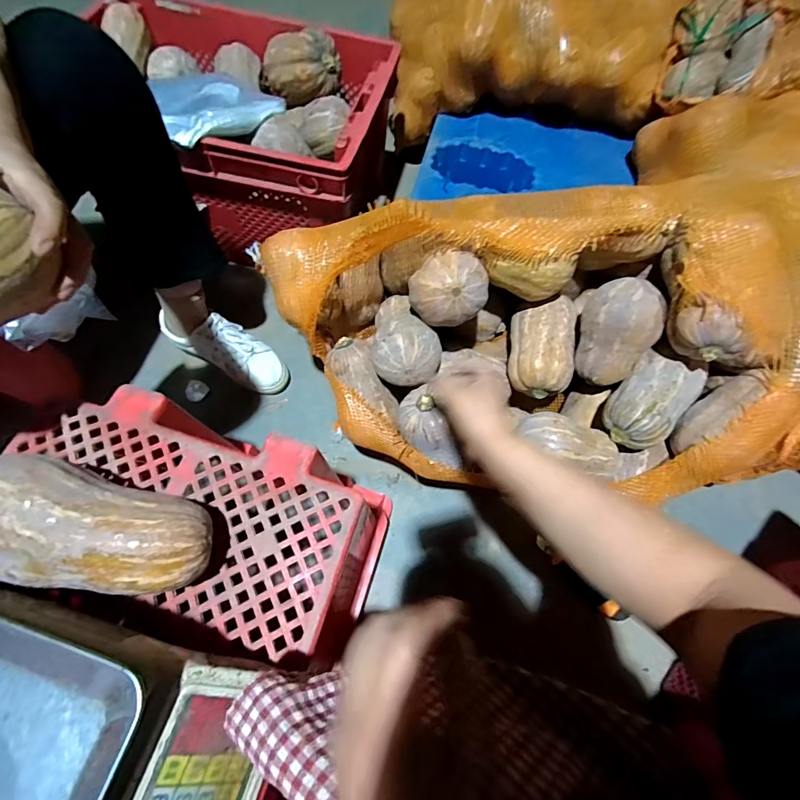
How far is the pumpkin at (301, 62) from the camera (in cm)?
80.5
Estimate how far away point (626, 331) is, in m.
0.54
